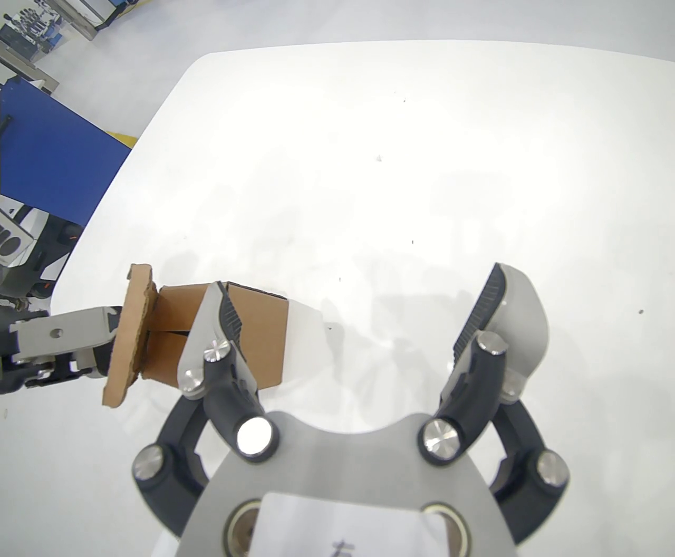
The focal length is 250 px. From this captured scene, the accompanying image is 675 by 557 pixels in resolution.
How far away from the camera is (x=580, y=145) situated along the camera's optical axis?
8.22 inches

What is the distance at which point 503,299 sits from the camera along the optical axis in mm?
79

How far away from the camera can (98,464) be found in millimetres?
281

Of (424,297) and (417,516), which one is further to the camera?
(424,297)

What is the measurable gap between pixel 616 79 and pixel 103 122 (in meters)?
3.56

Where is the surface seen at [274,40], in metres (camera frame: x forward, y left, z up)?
(1.721, 0.502, 1.617)

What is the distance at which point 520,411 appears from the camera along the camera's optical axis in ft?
0.25

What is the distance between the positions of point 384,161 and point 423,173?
0.05 metres

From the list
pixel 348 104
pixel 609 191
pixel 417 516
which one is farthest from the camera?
pixel 348 104

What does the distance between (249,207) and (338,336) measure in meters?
0.20

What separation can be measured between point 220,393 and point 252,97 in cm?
47.0

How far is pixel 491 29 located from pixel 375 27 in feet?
2.12

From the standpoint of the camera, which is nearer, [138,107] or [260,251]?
[260,251]

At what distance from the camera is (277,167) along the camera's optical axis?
0.33 meters

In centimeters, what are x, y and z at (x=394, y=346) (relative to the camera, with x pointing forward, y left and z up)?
(21.2, -4.3, -6.5)

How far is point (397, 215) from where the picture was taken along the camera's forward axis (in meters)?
0.25

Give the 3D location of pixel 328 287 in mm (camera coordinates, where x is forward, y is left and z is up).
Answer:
(249, 15, -19)

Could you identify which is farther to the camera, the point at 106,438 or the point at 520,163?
the point at 106,438

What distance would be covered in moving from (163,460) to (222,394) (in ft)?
0.07

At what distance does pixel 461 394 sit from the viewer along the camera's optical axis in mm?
69

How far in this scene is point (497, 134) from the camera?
23.8cm

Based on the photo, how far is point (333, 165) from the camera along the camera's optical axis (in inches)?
11.70

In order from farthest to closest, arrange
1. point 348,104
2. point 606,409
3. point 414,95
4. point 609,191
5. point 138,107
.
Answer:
1. point 138,107
2. point 348,104
3. point 414,95
4. point 609,191
5. point 606,409
